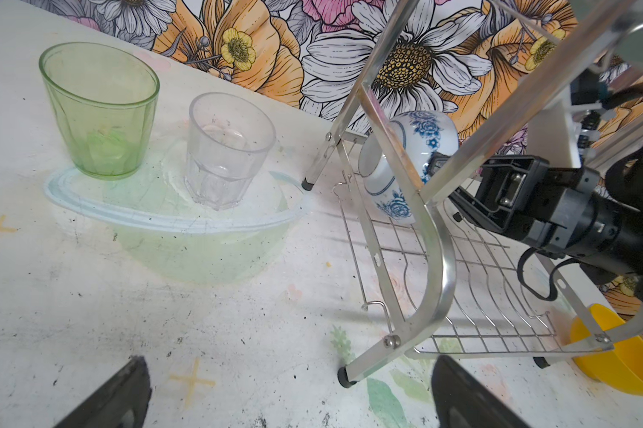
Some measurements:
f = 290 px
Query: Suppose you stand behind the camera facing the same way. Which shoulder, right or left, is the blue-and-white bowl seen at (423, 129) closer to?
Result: right
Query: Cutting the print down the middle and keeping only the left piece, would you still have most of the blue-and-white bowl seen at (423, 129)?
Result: no
